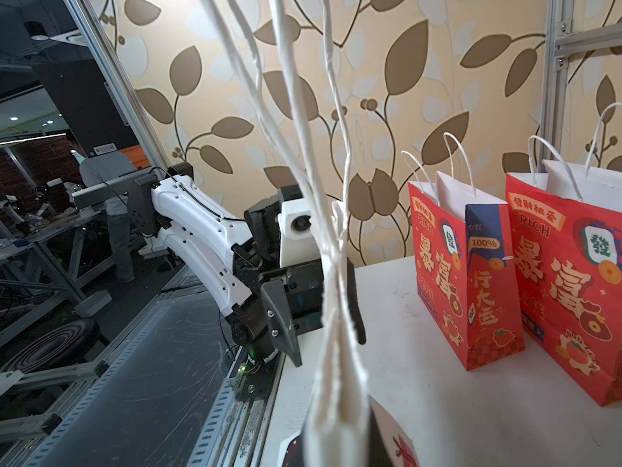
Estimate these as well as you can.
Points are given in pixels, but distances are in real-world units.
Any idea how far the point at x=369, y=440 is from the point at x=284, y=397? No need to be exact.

Around 509 millimetres.

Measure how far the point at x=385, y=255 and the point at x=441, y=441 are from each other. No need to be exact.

Best guess: 519 millimetres.

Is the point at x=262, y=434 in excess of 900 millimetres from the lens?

No

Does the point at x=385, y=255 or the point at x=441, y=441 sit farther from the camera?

I'd go with the point at x=385, y=255.

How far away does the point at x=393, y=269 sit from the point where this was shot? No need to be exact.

About 718 millimetres.

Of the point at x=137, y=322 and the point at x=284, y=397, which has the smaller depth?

The point at x=284, y=397 is closest.

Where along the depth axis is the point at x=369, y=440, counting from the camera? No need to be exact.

It's roughly 65 millimetres from the lens.

